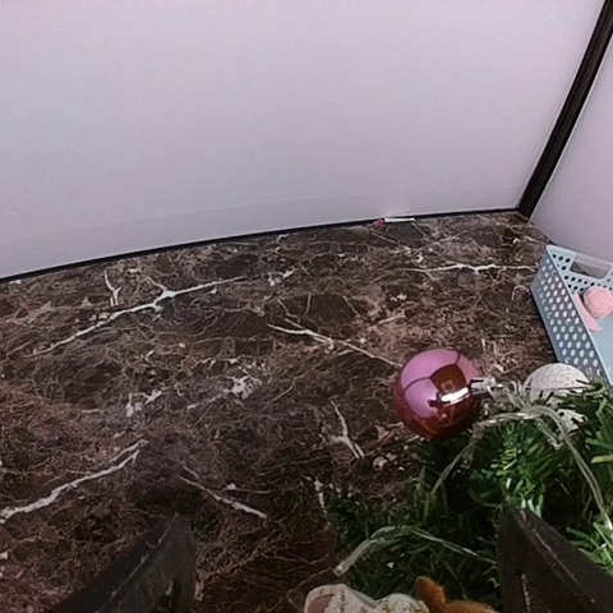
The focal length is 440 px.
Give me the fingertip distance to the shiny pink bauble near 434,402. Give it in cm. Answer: 12.2 centimeters, roughly.
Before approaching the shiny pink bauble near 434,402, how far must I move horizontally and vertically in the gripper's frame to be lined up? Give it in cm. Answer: The gripper should go 4.4 centimeters right and 3.8 centimeters down.
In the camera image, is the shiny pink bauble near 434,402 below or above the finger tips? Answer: The shiny pink bauble near 434,402 appears above the finger tips in the camera image.
